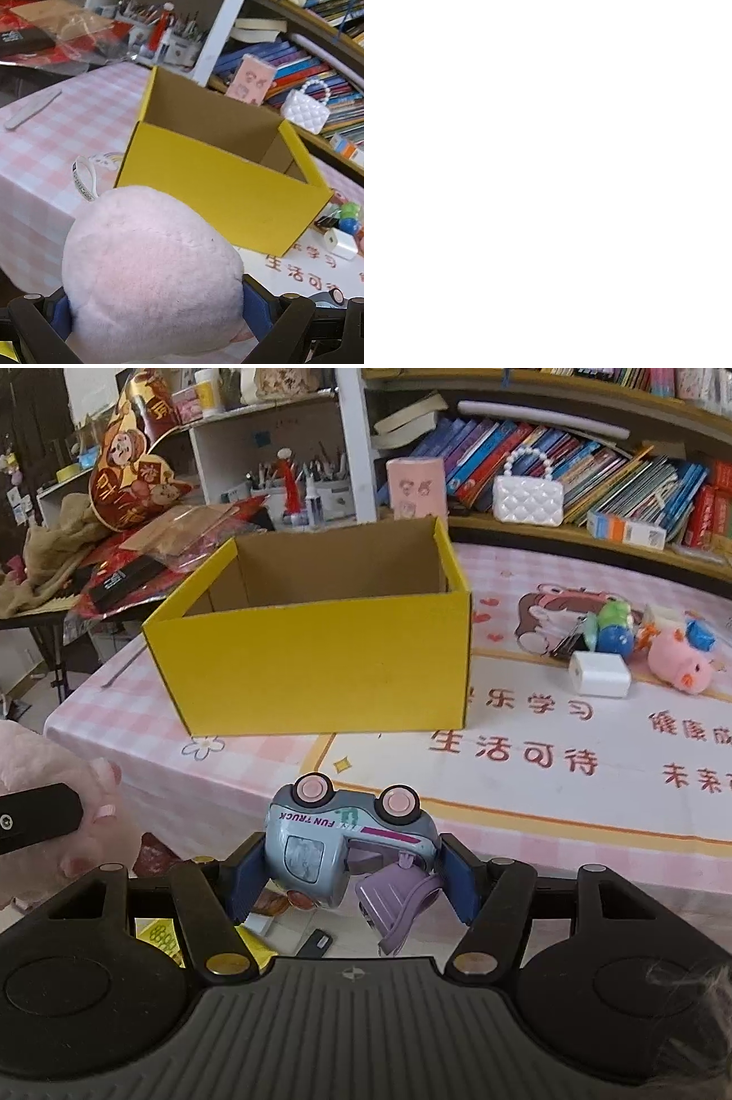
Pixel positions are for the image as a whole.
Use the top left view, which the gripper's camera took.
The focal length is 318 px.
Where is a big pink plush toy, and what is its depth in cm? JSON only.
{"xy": [150, 272], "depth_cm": 11.5}
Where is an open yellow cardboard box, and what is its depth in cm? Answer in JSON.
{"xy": [222, 183], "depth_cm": 34.0}
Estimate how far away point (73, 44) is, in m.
0.634
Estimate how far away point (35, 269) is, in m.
0.414
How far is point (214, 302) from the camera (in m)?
0.120
